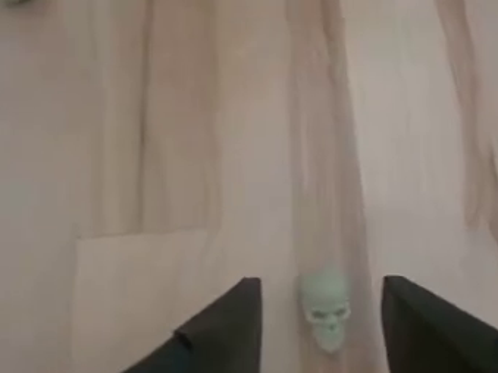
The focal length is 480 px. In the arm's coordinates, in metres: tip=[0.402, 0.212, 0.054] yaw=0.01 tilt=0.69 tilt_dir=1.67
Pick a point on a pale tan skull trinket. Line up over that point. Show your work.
Pale tan skull trinket: at (323, 309)
Where the gripper would land: (317, 316)
Offset right in the image: about 0.002 m
Offset up in the image: about 0.002 m
Image right, in the arm's axes = (cos(yaw), sin(yaw)) = (cos(0.01), sin(0.01)) = (1.000, 0.010)
Image up, in the arm's axes = (-sin(yaw), cos(yaw)) = (-0.010, 1.000)
Move = offset right * image right + offset up * image up = 0.002 * (1.000, 0.010) + 0.002 * (-0.010, 1.000) = (0.002, 0.002) m
New position = tip + move = (0.402, 0.212) + (0.002, 0.002) = (0.404, 0.214) m
Distance to move = sqrt(0.002^2 + 0.002^2) = 0.003 m
Lined up before moving (within 0.02 m)? 0.003 < 0.02, so yes
